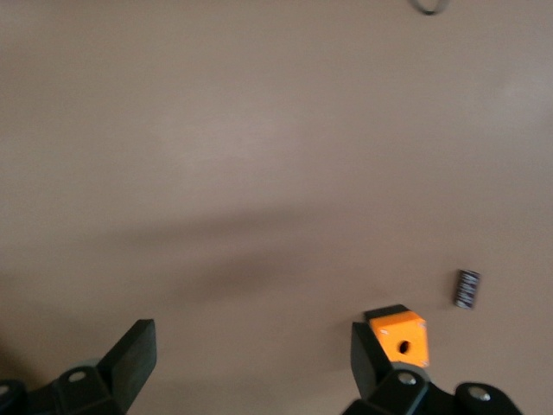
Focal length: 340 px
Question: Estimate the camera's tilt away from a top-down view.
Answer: 10 degrees

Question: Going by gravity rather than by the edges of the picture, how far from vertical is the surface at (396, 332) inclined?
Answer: 86 degrees

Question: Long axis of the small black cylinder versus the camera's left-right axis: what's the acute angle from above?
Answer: 71 degrees

